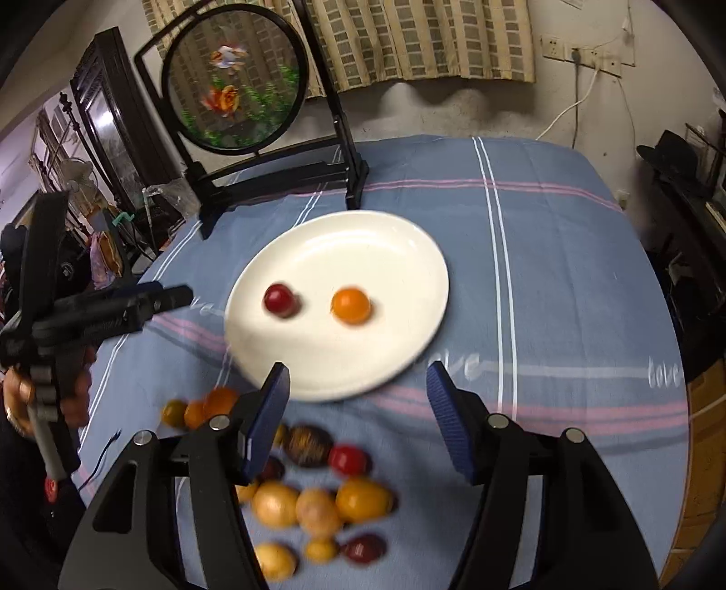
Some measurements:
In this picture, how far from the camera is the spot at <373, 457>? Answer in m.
About 0.202m.
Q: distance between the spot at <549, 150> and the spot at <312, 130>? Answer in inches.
They're about 36.5in apart.
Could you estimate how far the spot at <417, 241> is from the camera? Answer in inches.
I'd estimate 12.3in.
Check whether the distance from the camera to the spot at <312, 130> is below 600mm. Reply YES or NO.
NO
